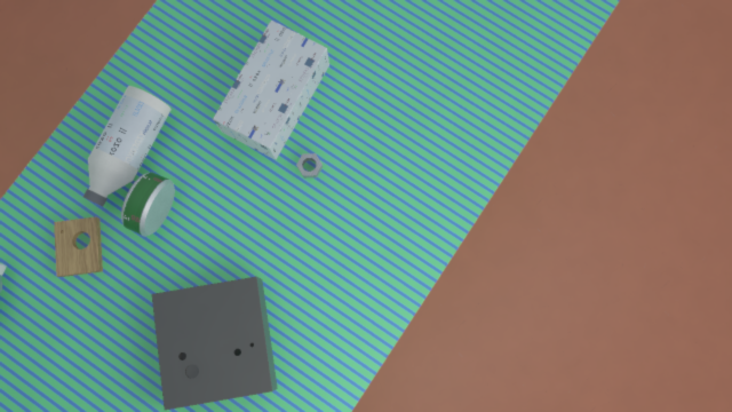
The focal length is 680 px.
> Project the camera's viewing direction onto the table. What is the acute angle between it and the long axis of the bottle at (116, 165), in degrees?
~25°.
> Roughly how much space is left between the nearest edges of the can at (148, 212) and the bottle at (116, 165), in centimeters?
~2.4 cm.
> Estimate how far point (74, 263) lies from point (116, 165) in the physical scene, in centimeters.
~15.3 cm.
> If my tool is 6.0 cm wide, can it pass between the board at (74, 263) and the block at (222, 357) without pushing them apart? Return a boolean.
True
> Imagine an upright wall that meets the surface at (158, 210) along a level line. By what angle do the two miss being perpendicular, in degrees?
~90°.
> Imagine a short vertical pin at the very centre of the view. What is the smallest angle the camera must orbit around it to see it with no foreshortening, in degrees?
~79°.
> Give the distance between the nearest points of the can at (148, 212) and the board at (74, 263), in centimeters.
~5.3 cm.
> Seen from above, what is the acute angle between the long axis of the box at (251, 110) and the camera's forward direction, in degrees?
~28°.
